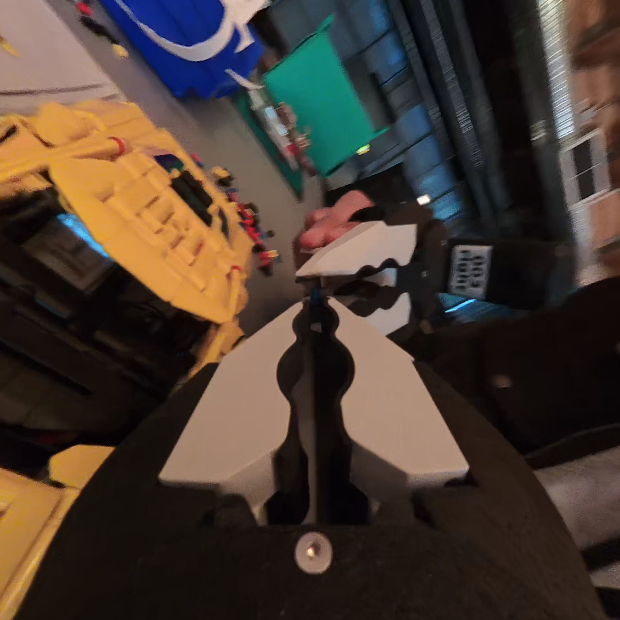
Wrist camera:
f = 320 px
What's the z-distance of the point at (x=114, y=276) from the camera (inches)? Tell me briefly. From where the picture was taken, the point at (x=114, y=276) is about 5.0 in away.
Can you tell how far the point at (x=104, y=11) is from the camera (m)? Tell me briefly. The point at (x=104, y=11) lies at roughly 0.345 m from the camera.
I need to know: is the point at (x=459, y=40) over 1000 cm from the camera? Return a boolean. false
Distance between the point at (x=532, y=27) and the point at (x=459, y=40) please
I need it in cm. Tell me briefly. The 3D distance between the point at (x=532, y=27) and the point at (x=459, y=40) comes to 218.8 cm.
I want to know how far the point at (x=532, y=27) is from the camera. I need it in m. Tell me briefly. The camera sees the point at (x=532, y=27) at a depth of 2.775 m.
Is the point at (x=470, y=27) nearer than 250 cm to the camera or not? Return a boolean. false
